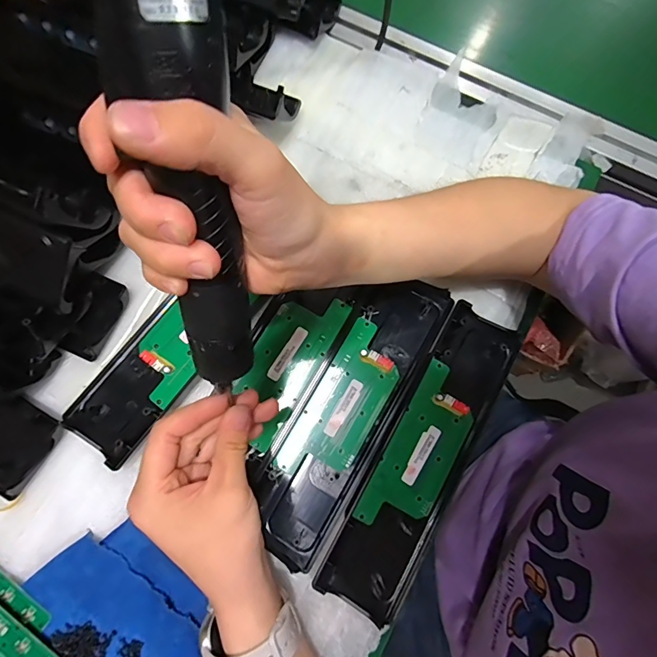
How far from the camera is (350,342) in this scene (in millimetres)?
352

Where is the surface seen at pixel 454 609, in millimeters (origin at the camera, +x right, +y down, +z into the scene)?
(125, 278, 415)

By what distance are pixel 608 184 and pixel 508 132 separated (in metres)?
0.124

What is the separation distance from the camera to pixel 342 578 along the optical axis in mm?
316

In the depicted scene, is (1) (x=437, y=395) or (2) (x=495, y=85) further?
(2) (x=495, y=85)

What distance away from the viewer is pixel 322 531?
0.323 meters

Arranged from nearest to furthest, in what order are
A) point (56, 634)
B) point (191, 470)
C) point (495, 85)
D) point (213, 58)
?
point (213, 58), point (191, 470), point (56, 634), point (495, 85)

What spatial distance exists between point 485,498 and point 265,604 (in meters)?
0.261

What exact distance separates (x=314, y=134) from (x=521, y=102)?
0.216 meters

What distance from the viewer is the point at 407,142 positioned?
40.7 cm

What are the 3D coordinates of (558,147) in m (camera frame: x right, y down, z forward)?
(0.225, -0.177, 0.409)

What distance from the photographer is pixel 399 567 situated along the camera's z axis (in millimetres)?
320

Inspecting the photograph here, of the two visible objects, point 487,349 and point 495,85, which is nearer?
point 487,349

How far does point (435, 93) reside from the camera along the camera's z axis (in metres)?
0.421

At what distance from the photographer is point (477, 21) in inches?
40.30

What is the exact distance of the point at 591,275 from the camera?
0.274 metres

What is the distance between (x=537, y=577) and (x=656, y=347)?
6.37 inches

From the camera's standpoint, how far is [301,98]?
1.343 feet

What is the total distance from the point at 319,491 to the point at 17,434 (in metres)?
0.243

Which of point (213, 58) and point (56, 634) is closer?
point (213, 58)

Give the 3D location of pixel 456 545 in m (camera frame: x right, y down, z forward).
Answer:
(0.128, 0.218, 0.422)

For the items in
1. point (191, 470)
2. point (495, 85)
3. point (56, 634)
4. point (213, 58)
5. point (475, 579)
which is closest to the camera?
point (213, 58)

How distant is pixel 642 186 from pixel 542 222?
0.215m
